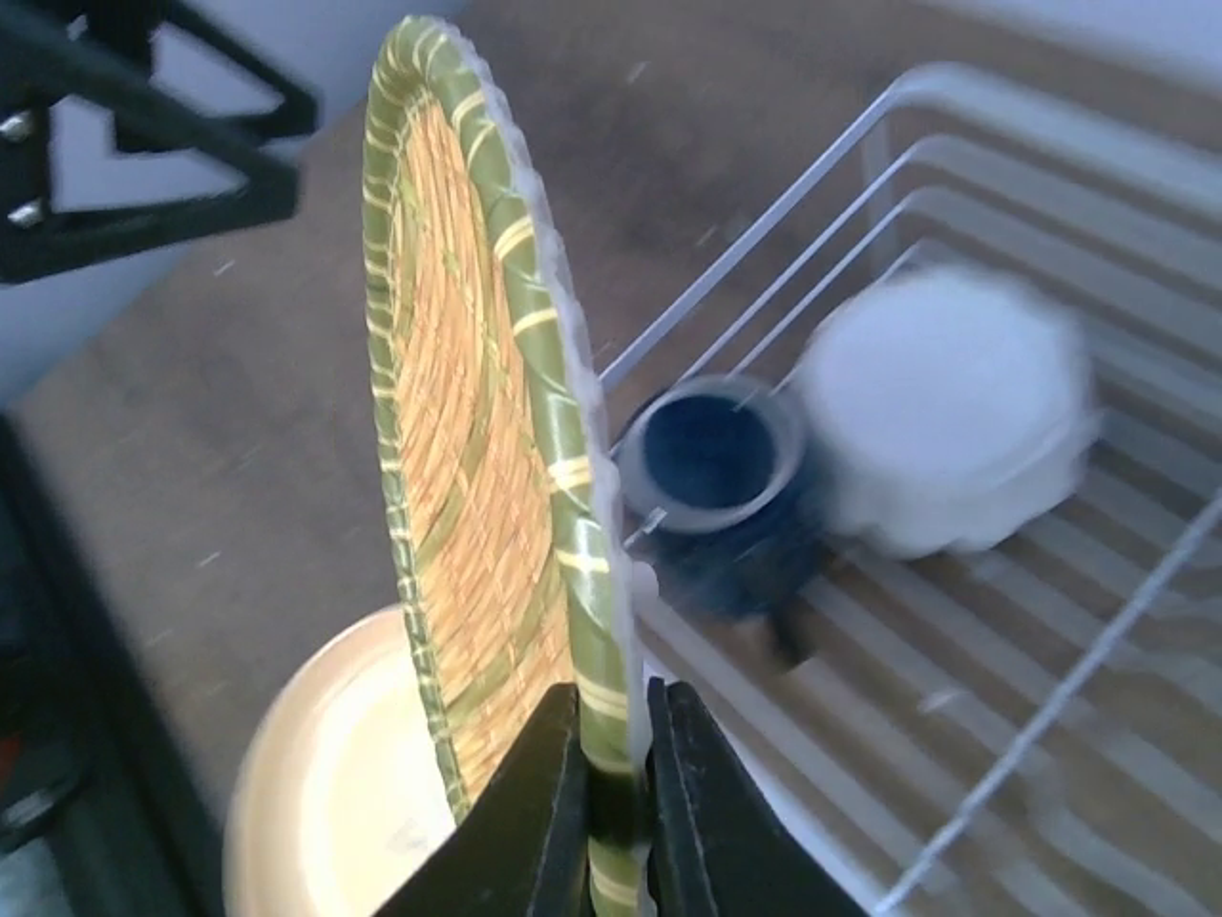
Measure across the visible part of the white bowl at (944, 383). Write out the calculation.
Actual size ~ 13.5 cm
Edges: (916, 271), (984, 548)
Apparent size = sqrt((984 - 916)**2 + (548 - 271)**2) = 285 px
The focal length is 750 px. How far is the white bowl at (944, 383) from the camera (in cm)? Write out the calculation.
Depth = focal length * actual size / apparent size = 750 * 13.5 / 285 = 35.5 cm
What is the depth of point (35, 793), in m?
0.44
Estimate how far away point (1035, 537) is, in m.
0.36
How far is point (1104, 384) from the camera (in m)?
0.38
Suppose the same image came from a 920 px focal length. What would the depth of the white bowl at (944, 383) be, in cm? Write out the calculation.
Depth = focal length * actual size / apparent size = 920 * 13.5 / 285 = 43.6 cm
